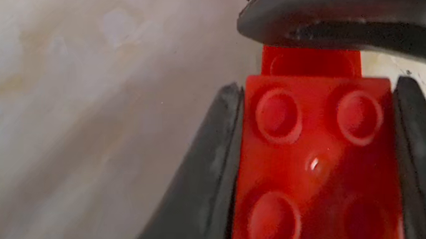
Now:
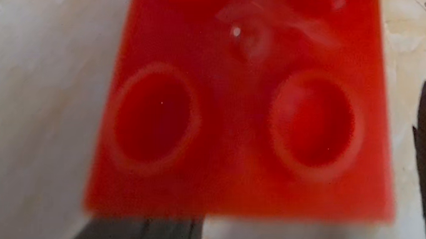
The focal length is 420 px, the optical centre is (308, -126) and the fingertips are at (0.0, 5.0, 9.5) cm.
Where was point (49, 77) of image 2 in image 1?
[106, 110]
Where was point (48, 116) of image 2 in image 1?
[105, 142]
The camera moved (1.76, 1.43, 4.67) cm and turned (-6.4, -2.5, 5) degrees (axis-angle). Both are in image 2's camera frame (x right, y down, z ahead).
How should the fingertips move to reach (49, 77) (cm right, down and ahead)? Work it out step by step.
Match in image 1: (106, 110)
Lens distortion: small
Without the rotation = (106, 110) rotated by (6.4, 2.5, -5) degrees = (156, 63)
Parallax in x = 156 − 49 = 107 px
Pixels from centre = 156 − 308 = -152 px
Depth = (focal length × move right − pixels from centre × move ahead) ÷ parallax = (420 × 1.76 − (-152) × 4.67) ÷ 107 = (739.2 − (-709.84)) ÷ 107 = 1449.04 ÷ 107 = 13.5 cm
Right of the camera ≈ -8.3 cm
Down from the camera ≈ 6.2 cm
From the fingertips = (right, down, depth) − fingertips = (-8.3, 6.2, 13.5) − (0.0, 5.0, 9.5) = (-8.3, 1.2, 4.0) cm
Is that point where the fingertips would close? no
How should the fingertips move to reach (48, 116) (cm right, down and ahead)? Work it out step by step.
Match in image 1: (105, 142)
Lens distortion: small
Without the rotation = (105, 142) rotated by (6.4, 2.5, -5) degrees = (159, 90)
Parallax in x = 159 − 48 = 111 px
Pixels from centre = 159 − 308 = -149 px
Depth = (focal length × move right − pixels from centre × move ahead) ÷ parallax = (420 × 1.76 − (-149) × 4.67) ÷ 111 = (739.2 − (-695.83)) ÷ 111 = 1435.03 ÷ 111 = 12.9 cm
Right of the camera ≈ -8.0 cm
Down from the camera ≈ 6.9 cm
From the fingertips = (right, down, depth) − fingertips = (-8.0, 6.9, 12.9) − (0.0, 5.0, 9.5) = (-8.0, 1.9, 3.4) cm
Is that point where the fingertips would close? no
